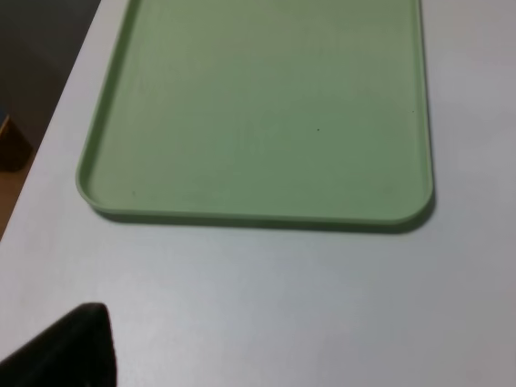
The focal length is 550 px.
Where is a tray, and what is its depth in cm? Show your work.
Pixel: (264, 102)
Endpoints: (97, 104), (426, 104)
Size in pixels = 426 - 97 = 329 px
Actual size ≈ 26.0 cm
Depth = focal length · actual size / size in pixels = 550 · 26.0 / 329 = 43.5 cm
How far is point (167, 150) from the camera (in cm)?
42.4
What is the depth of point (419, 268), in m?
0.372
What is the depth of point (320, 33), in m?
0.488
